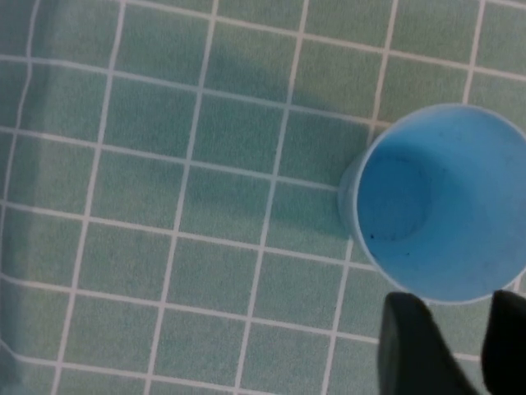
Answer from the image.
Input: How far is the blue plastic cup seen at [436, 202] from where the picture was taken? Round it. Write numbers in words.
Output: Twenty-seven centimetres
